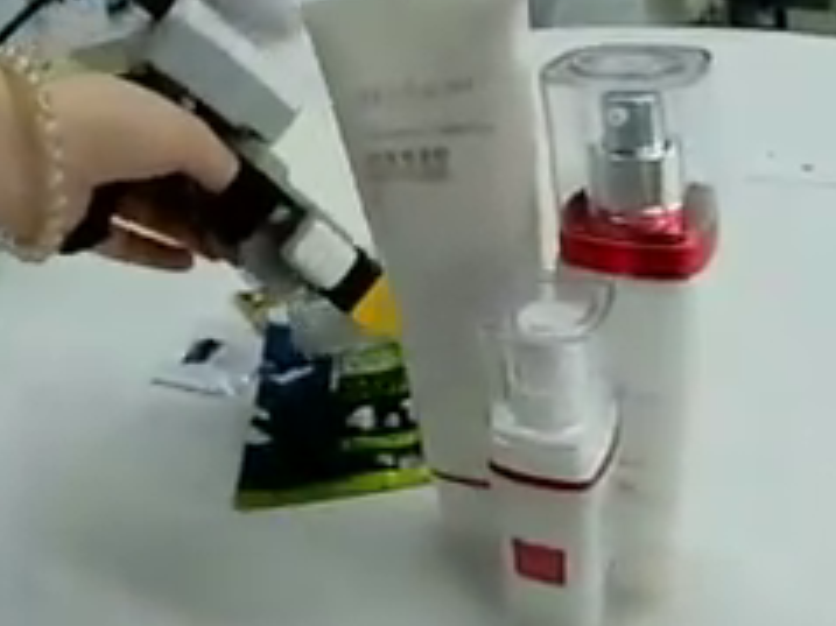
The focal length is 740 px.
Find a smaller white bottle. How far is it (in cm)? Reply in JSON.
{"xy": [550, 456], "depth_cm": 16.4}
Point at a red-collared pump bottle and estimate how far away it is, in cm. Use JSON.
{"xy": [638, 225], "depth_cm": 16.1}
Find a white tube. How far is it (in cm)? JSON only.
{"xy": [428, 71], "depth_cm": 17.4}
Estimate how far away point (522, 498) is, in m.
0.177
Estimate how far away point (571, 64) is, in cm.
15.6
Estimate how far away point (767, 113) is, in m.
0.572
